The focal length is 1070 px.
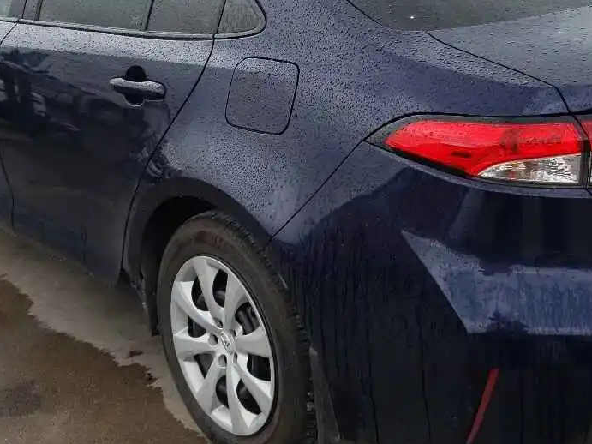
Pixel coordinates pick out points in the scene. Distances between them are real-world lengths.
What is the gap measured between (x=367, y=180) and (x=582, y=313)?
53 cm

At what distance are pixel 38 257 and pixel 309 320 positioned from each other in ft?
7.46

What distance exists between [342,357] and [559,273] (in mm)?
568

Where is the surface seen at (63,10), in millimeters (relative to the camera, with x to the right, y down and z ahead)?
(-747, -678, 3414)

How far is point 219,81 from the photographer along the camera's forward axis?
2.75 metres

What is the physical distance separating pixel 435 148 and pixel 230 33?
2.51 feet

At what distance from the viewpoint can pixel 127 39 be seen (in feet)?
10.2

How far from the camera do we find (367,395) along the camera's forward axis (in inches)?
99.3

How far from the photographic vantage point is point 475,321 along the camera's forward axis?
2.26 meters

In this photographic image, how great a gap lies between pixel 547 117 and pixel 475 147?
16cm

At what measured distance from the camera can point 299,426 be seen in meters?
2.72

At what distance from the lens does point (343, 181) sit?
241cm

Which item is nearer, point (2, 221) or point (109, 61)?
point (109, 61)

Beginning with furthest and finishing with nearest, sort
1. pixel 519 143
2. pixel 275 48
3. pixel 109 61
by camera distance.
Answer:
1. pixel 109 61
2. pixel 275 48
3. pixel 519 143

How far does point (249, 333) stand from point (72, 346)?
117 cm

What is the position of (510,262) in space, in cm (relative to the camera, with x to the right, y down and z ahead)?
(45, 8, 224)

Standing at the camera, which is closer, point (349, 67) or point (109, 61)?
point (349, 67)

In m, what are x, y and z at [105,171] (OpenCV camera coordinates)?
(-0.56, -0.15, 3.18)

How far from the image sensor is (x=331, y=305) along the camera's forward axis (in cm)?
250

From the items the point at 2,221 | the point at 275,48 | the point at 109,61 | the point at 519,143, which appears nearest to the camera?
the point at 519,143

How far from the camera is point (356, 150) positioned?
93.9 inches

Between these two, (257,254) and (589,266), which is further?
(257,254)

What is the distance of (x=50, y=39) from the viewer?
3409mm
